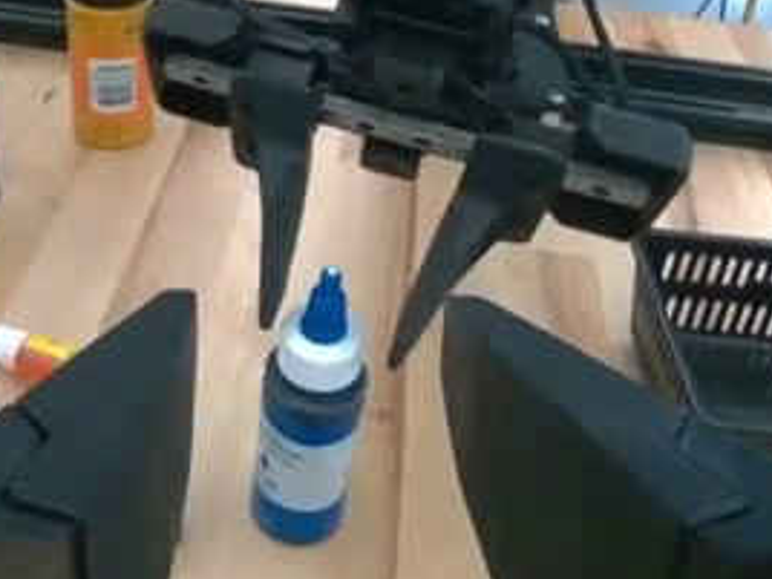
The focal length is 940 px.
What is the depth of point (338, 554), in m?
0.34
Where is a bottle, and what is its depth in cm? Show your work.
Location: (312, 407)
Opposite edges: (263, 399), (360, 411)
Size in the image = sqrt((360 - 263)^2 + (411 - 399)^2) = 98 px
Real size ≈ 3.2 cm
Depth = focal length * real size / size in the image = 940 * 3.2 / 98 = 30.7 cm
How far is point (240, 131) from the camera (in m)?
0.32
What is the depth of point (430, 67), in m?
0.30
